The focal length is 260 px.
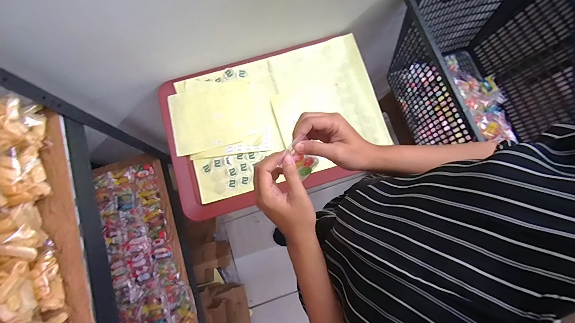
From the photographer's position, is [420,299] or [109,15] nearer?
[420,299]

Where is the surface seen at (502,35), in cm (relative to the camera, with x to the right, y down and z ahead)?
(65.1, -38.3, 77.9)

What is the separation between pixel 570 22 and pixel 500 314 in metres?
0.863

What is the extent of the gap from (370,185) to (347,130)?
0.074 metres

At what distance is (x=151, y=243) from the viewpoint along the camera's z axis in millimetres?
755

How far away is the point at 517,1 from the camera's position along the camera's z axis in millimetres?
707

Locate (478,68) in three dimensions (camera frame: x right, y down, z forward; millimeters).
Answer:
(642, -311, 864)

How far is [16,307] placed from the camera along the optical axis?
32.5cm

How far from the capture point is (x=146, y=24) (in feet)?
1.941

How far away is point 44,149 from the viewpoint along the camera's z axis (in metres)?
0.435

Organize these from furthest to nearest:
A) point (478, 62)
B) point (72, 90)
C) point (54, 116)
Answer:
point (478, 62), point (72, 90), point (54, 116)

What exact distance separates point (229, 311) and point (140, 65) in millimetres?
912

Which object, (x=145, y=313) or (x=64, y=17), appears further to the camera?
(x=145, y=313)

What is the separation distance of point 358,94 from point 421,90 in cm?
15.5

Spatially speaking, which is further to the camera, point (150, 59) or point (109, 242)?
point (109, 242)

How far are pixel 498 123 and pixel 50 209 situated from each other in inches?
44.84

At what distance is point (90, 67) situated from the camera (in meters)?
0.604

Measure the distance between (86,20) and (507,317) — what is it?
78.5cm

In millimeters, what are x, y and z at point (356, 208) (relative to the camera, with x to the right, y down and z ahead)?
(82, 56, 304)

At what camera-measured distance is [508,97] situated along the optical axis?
0.819 metres

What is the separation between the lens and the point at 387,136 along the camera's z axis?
24.97 inches

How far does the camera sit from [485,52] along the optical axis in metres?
0.838

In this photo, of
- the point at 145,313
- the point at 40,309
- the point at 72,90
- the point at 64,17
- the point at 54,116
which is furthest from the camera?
the point at 145,313
